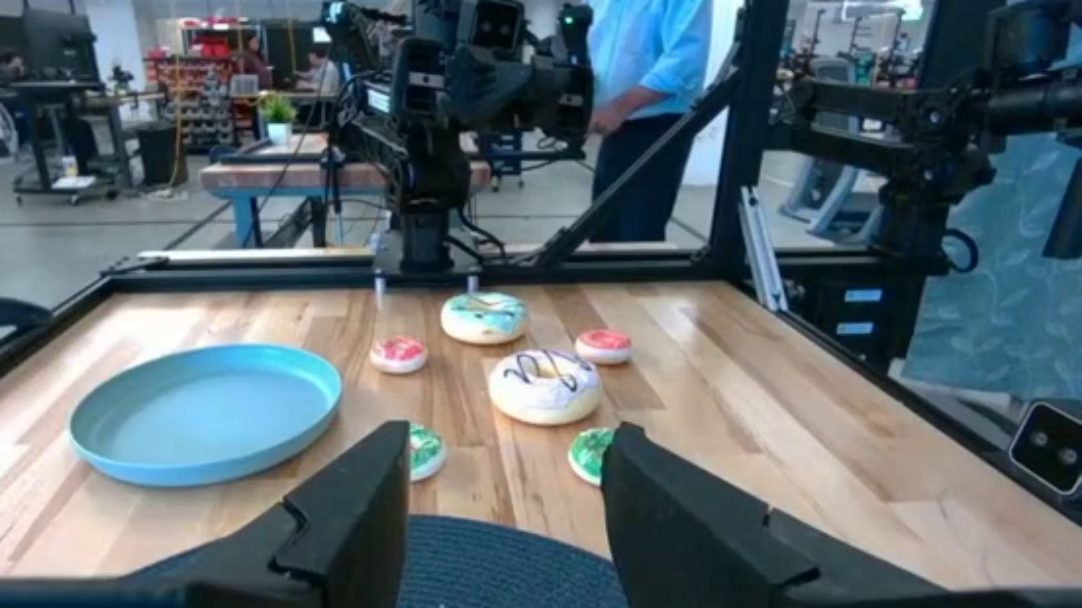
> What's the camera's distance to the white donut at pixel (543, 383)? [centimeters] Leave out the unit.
46.3
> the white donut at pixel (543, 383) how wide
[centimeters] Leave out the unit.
8.0
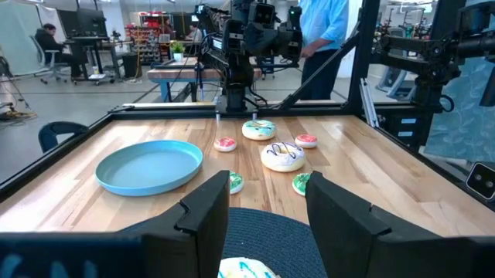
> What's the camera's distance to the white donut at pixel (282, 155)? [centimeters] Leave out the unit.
46.4
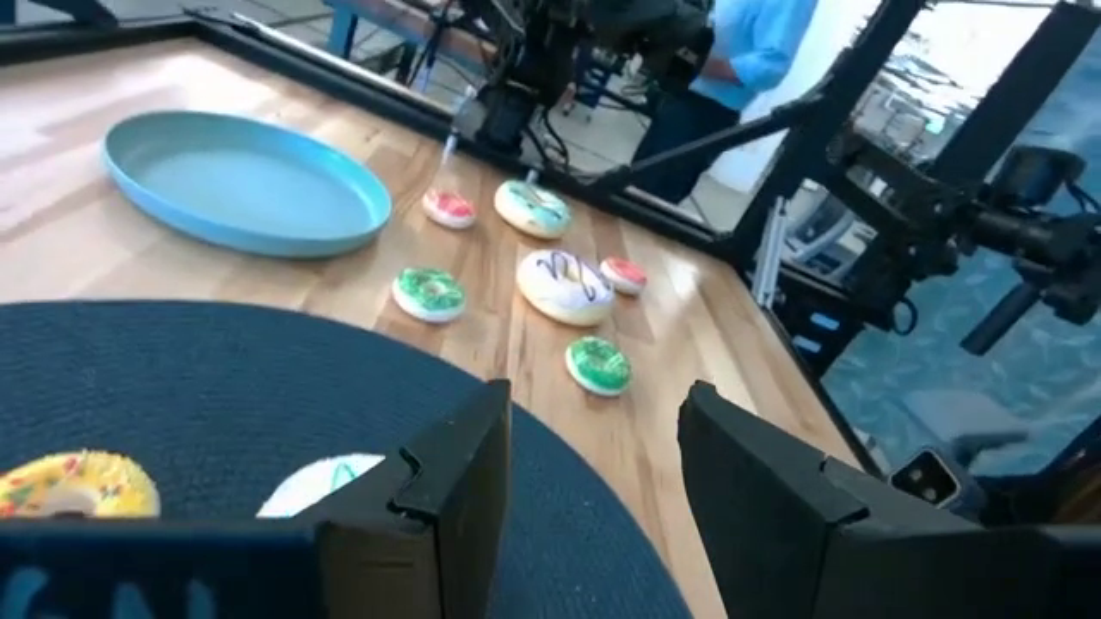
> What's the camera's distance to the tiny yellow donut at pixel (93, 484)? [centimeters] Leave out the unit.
19.2
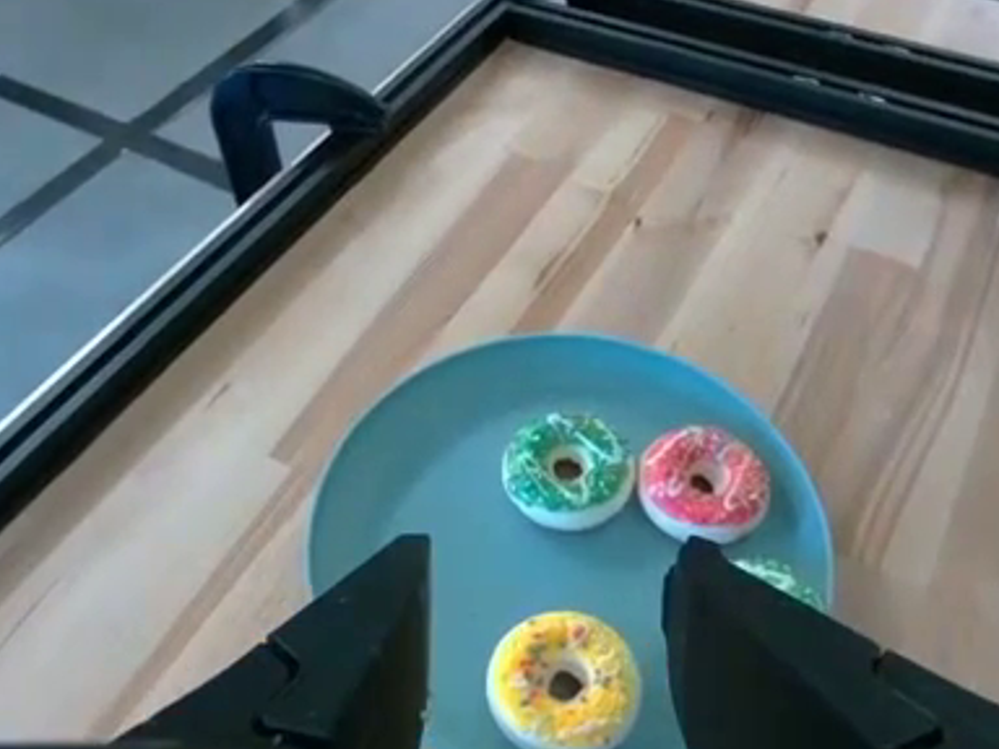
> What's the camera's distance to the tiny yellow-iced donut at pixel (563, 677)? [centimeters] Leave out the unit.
28.0
